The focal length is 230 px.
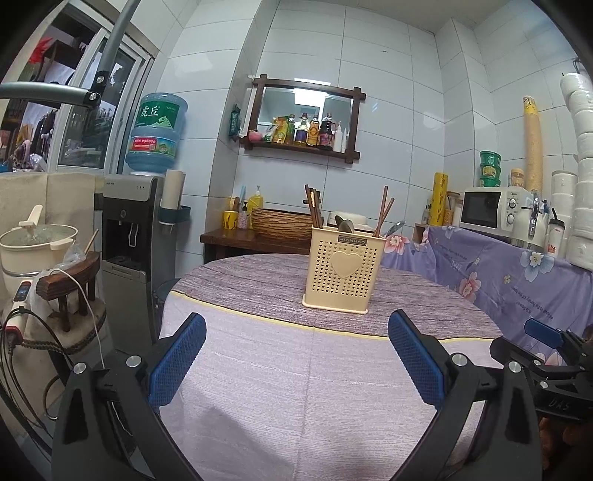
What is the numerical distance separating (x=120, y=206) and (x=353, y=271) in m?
0.975

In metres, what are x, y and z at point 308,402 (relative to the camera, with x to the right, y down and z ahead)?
(0.011, 0.160, 0.196)

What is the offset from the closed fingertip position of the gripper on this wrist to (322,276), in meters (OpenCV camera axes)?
(0.046, 0.017, 0.290)

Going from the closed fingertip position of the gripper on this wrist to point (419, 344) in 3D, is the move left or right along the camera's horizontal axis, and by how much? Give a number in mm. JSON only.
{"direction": "right", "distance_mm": 50}

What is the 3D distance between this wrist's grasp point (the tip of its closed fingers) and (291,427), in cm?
13.4

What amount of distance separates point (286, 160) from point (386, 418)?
1.449 m

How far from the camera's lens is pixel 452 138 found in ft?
4.056

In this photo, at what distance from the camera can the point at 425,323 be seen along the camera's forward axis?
1.306 ft

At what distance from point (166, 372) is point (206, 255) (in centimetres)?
113.1

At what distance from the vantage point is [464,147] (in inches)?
43.72

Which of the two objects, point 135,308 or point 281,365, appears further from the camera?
point 135,308

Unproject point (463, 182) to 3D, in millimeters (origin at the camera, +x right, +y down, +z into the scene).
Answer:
(1088, -432, 1150)

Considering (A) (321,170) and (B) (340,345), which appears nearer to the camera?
(B) (340,345)

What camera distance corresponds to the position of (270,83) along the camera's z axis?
1.252 metres

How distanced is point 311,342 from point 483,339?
360 mm

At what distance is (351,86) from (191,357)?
1758mm

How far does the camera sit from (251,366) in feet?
0.795

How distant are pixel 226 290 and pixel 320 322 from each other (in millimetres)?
205

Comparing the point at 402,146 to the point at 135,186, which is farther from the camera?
the point at 402,146

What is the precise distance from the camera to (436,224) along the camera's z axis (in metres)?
1.246

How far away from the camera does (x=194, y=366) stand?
220 mm

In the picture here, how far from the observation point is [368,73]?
49.56 inches

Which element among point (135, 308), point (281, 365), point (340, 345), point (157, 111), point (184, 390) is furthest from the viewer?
point (135, 308)

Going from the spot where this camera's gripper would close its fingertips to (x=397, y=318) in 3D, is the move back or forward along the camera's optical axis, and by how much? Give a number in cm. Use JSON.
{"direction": "back", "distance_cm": 3.1}

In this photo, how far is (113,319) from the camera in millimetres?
859

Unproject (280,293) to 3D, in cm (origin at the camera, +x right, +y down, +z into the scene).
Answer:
(-3.7, 9.7, 48.0)

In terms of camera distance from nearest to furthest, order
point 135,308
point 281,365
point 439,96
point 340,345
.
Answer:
1. point 281,365
2. point 340,345
3. point 135,308
4. point 439,96
